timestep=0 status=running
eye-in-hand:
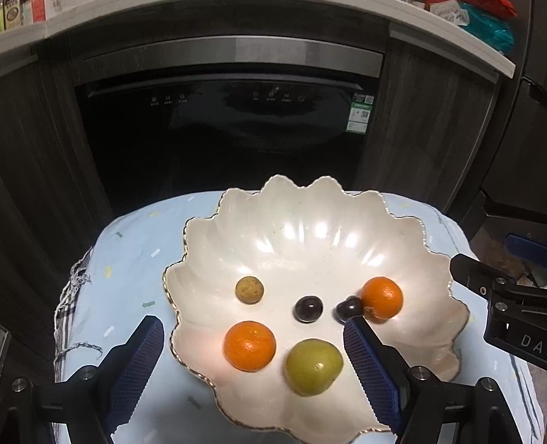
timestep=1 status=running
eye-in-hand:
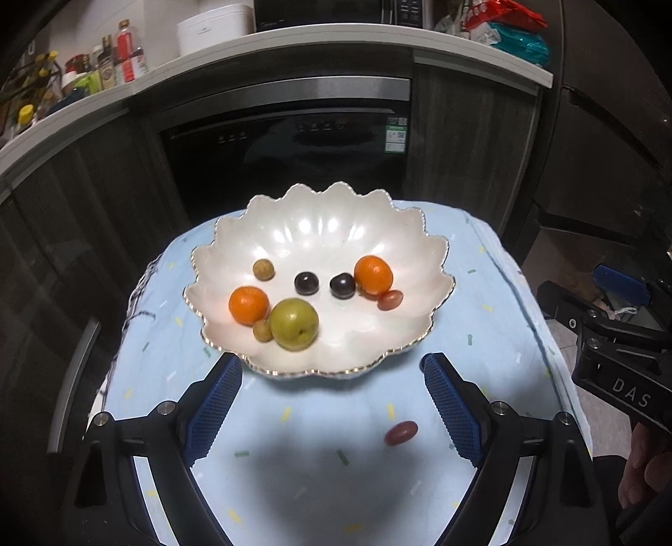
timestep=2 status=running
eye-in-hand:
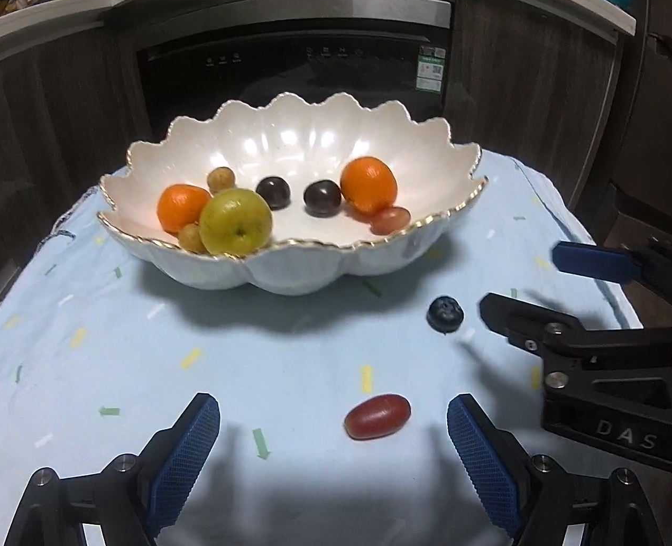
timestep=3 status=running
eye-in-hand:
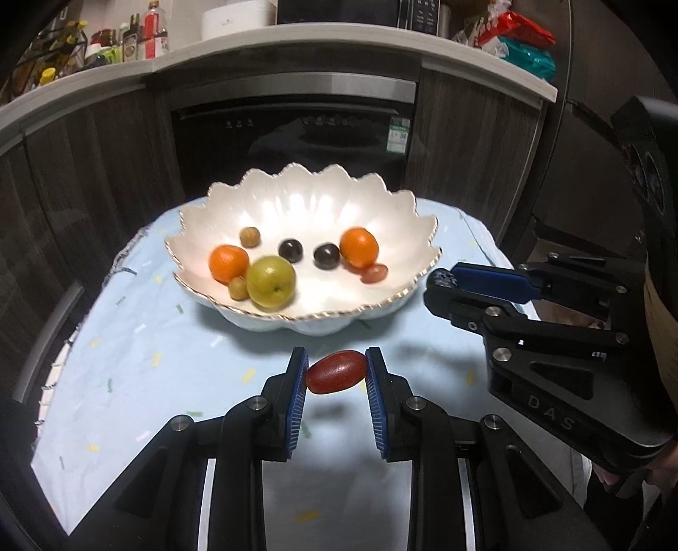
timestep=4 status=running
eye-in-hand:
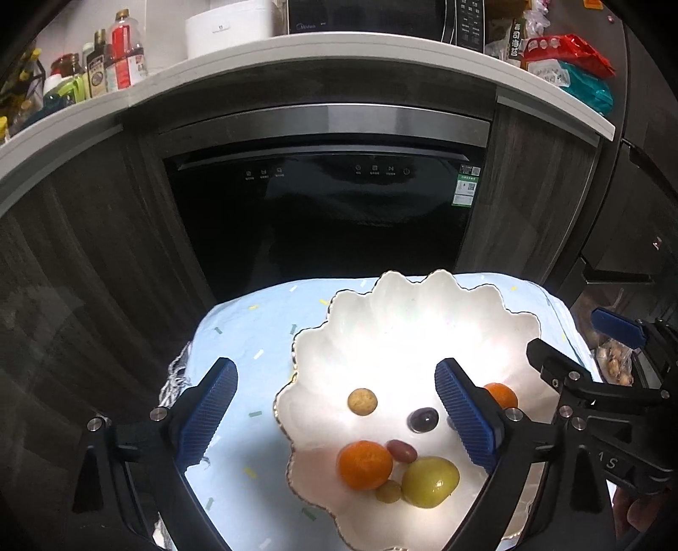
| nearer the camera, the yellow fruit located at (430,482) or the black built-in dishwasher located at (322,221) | The yellow fruit. |
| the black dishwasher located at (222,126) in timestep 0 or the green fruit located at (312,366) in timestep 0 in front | The green fruit. |
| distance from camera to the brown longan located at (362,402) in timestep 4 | 0.221 m. |
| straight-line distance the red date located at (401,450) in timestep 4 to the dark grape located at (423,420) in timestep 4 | 0.034 m. |
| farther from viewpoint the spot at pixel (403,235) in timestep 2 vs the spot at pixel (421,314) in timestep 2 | The spot at pixel (421,314) in timestep 2. |
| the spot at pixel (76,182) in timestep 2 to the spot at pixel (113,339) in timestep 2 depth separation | 0.277 m. |
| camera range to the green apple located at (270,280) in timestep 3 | 0.220 m. |
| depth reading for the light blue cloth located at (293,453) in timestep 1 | 0.189 m. |
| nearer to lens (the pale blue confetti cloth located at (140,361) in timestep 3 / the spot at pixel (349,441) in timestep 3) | The spot at pixel (349,441) in timestep 3. |
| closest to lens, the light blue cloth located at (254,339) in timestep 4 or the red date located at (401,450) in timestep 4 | The red date. |
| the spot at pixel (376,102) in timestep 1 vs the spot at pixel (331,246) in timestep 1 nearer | The spot at pixel (331,246) in timestep 1. |
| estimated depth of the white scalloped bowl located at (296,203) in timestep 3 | 0.357 m. |
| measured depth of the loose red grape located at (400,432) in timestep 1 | 0.187 m. |
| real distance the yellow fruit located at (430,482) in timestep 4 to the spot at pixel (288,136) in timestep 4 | 0.466 m. |
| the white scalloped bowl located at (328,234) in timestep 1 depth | 0.362 m. |
